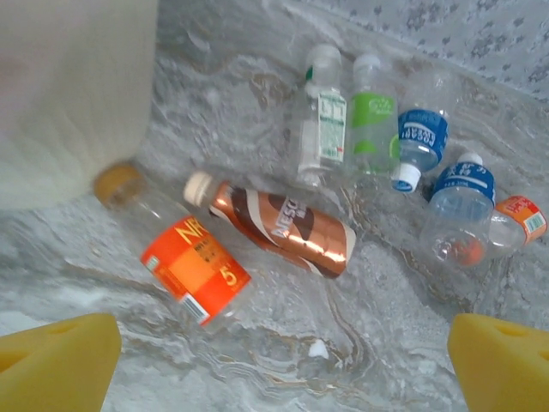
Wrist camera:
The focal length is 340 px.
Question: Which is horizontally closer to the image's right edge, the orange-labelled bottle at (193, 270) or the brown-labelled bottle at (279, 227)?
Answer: the brown-labelled bottle

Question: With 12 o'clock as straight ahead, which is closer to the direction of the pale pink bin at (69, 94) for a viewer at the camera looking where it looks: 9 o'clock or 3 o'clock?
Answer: 9 o'clock

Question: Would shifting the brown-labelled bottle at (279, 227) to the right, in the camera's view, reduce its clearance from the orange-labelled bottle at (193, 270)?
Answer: no

